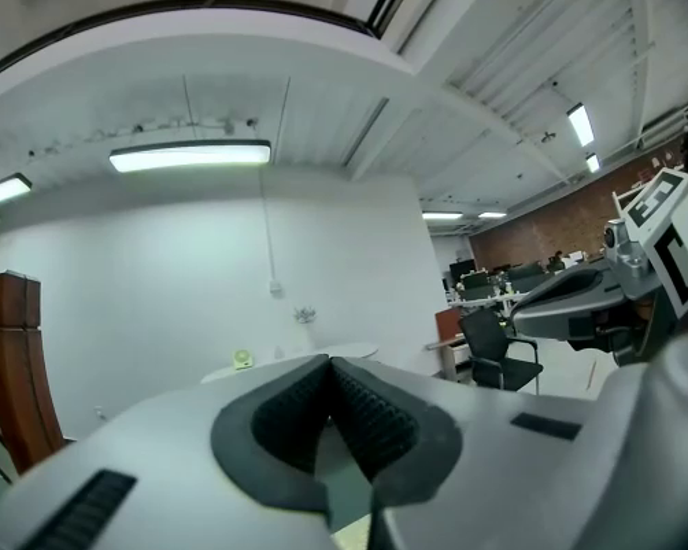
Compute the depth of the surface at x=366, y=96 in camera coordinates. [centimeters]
127.2
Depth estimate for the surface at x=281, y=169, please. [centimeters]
182.8
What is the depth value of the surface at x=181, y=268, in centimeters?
134.4
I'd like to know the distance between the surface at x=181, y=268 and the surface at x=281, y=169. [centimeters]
130.0
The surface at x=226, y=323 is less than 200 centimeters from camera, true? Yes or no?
yes
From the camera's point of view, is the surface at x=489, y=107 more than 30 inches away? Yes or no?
yes
